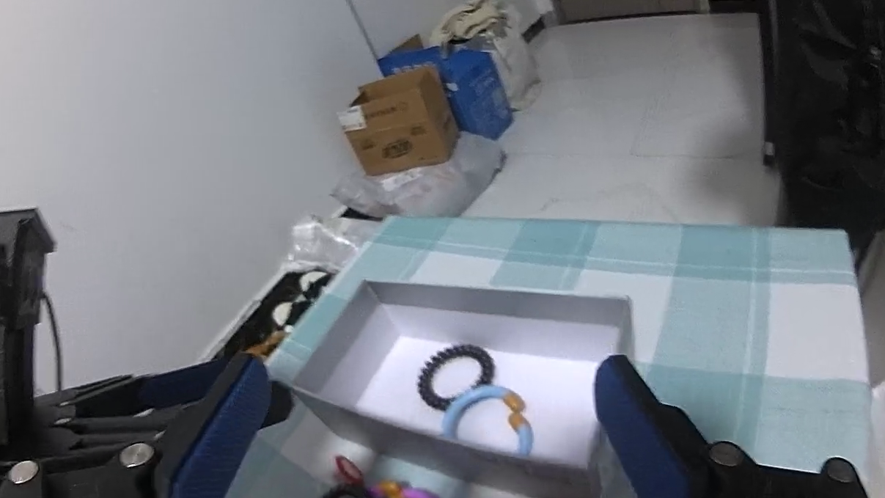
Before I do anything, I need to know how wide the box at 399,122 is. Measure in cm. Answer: 28.3cm
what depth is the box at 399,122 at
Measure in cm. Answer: 114.3cm
